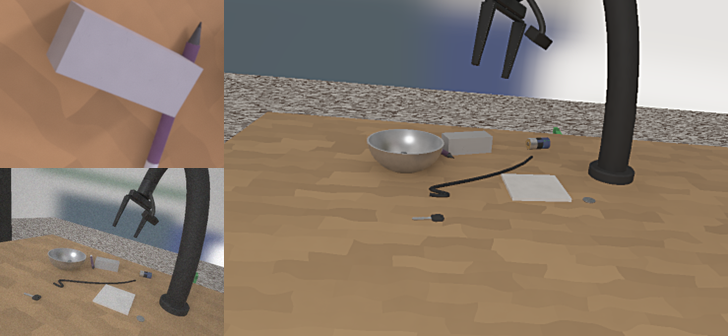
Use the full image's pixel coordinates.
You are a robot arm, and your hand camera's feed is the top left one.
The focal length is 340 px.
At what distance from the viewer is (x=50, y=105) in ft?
0.850

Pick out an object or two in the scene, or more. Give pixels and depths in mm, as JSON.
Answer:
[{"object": "marker", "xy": [166, 119], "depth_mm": 289}, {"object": "block", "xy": [121, 61], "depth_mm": 224}]

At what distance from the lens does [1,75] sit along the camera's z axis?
0.238 metres

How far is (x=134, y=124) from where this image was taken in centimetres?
29.3

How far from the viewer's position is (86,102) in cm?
26.8

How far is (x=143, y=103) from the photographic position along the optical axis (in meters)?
0.243

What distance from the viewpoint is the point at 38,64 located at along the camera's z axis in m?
0.244

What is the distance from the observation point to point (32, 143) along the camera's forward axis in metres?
0.266
